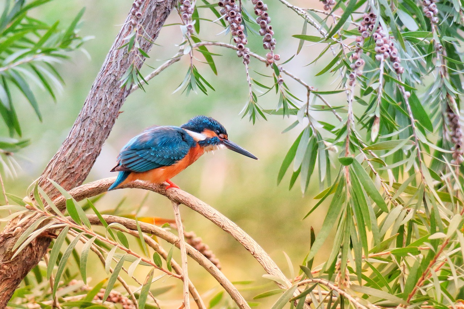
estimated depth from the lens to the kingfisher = 65.6 centimeters
